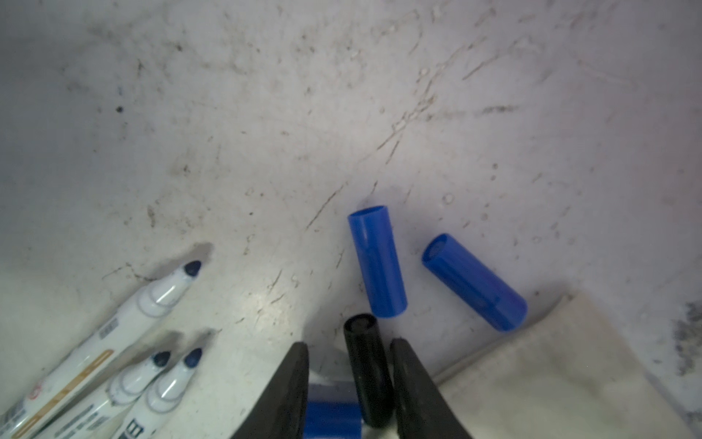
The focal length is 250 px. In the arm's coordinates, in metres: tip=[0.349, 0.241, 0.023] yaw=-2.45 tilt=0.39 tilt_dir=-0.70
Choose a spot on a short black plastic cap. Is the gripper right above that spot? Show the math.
Short black plastic cap: at (370, 372)
Spot straight below the gripper: (344, 353)
Gap right in the picture ~ 0.011 m
Gap up in the picture ~ -0.001 m
Picture right, in the arm's axes = (cos(yaw), sin(yaw)) = (cos(-2.45), sin(-2.45)) = (-0.770, -0.638)
Picture up, in the arm's axes = (-sin(yaw), cos(yaw)) = (0.638, -0.770)
Move = gap right * picture right + gap up * picture up = 0.011 * (-0.770, -0.638) + (-0.001) * (0.638, -0.770) = (-0.009, -0.006) m
Goal = tip + move = (0.349, 0.241) + (-0.009, -0.006) = (0.340, 0.235) m
Distance to move = sqrt((-0.009)**2 + (-0.006)**2) = 0.011 m
Lined up (within 0.02 m)? 0.011 < 0.02, so yes
